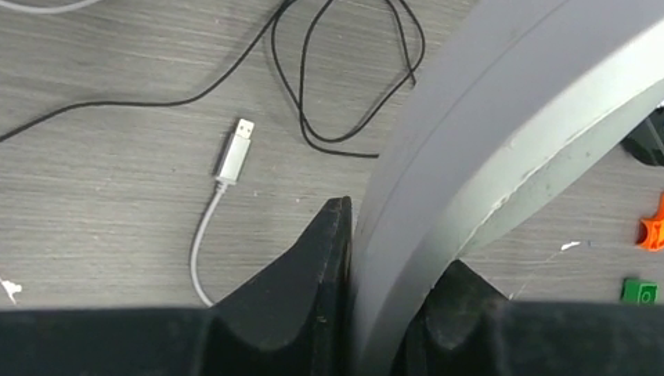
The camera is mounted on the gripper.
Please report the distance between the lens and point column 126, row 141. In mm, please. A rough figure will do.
Around 410mm.
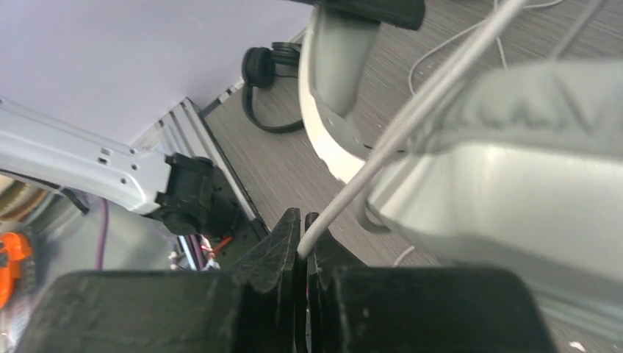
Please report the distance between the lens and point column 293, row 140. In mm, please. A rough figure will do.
Around 507mm.
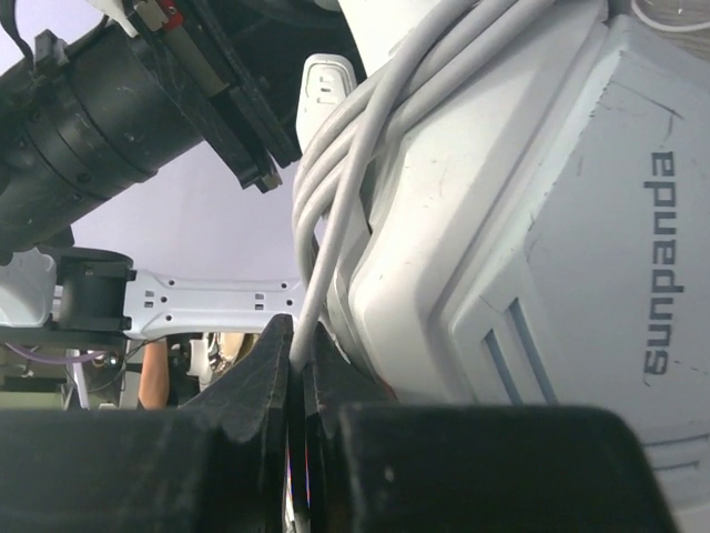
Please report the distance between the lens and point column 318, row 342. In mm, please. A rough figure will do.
Around 118mm.
